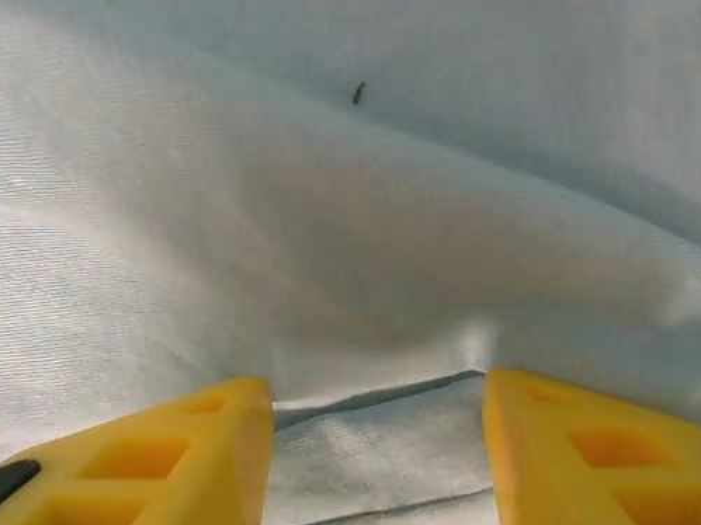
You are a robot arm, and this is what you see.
Estimate the straight-line distance from the gripper tips to the cloth at <370, 430>. (Unit: centimetres)
1.8 centimetres
